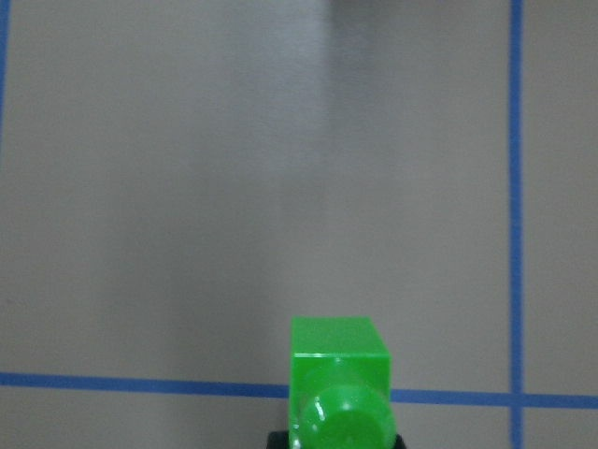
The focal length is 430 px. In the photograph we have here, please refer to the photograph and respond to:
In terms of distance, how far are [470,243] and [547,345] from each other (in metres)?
0.095

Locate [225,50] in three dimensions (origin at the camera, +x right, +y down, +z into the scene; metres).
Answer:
(-0.058, -0.135, 0.336)

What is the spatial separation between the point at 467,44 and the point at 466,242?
0.506 feet

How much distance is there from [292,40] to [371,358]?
0.256 metres

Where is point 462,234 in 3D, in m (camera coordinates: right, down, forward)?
(0.123, 0.009, 0.329)

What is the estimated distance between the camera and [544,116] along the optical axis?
333 mm

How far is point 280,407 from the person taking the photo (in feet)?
1.062

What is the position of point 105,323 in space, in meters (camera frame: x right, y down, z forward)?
(-0.147, 0.076, 0.327)

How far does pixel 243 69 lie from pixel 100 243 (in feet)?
0.567

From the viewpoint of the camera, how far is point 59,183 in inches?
13.05

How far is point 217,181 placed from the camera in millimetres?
332

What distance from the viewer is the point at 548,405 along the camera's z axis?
323mm

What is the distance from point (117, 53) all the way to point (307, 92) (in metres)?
0.152

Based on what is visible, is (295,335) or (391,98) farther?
(391,98)

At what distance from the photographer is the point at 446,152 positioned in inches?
13.09

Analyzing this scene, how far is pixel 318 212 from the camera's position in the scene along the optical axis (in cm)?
33.0

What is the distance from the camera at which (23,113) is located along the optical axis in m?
0.334

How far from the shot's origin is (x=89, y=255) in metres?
0.329

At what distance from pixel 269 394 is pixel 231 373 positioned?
3.3 centimetres

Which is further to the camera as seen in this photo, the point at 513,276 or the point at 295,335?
the point at 513,276
